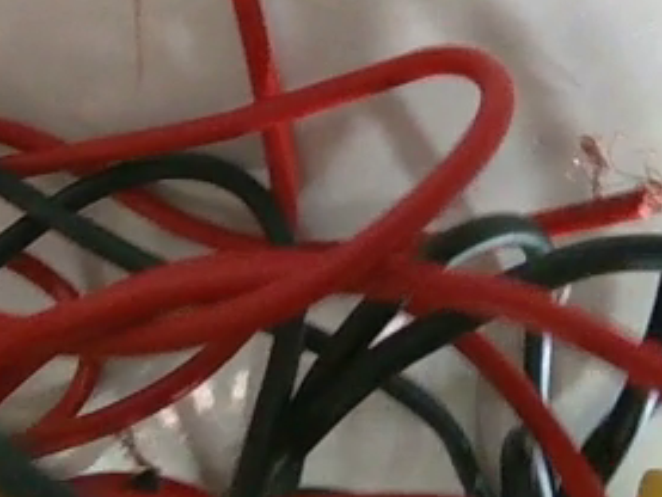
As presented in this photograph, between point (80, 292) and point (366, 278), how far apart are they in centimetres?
5.2

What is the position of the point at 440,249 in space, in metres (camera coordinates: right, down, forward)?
(0.011, 0.000, 0.098)

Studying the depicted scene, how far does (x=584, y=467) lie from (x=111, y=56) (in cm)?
7.2

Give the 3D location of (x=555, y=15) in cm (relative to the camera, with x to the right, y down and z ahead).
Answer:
(2.4, -2.5, 10.1)

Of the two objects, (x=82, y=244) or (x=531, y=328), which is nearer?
(x=531, y=328)

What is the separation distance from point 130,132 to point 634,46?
59 millimetres

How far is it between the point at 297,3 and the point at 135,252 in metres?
0.04

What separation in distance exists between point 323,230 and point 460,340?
2.2cm

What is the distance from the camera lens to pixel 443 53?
0.10m

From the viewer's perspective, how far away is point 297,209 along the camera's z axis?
4.52 inches

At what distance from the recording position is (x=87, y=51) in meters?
0.11

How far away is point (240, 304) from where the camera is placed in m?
0.09

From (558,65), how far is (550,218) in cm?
1.8

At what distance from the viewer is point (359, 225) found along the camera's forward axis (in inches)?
4.56

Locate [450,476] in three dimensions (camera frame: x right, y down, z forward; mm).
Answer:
(16, 31, 131)

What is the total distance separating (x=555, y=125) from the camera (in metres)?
0.11

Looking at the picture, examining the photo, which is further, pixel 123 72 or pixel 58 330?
pixel 123 72

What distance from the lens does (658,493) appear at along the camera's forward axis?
89 millimetres

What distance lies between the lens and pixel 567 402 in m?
0.12

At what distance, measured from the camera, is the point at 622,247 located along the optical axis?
0.10 m

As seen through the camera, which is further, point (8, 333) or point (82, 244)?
point (82, 244)
